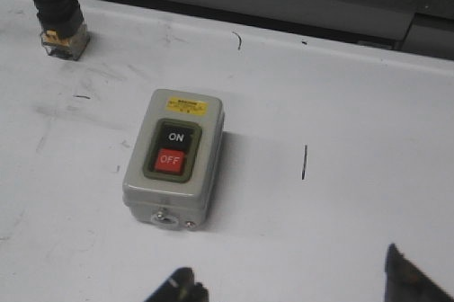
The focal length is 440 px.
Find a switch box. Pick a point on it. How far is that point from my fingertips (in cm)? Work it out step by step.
Where the fingertips would meet: pixel (296, 297), depth: about 11.7 cm
Switch box: pixel (171, 173), depth: about 30.8 cm
Forward = object depth - fingertip depth = 30.8 - 11.7 = 19.1 cm
Right of the fingertips: about -8.2 cm
Down from the fingertips: about -3.4 cm
Distance = sqrt(forward^2 + right^2 + down^2) = sqrt(19.1^2 + (-8.2)^2 + (-3.4)^2) = 21.1 cm
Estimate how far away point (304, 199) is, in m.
0.373
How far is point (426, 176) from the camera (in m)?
0.402
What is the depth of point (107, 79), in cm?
41.3
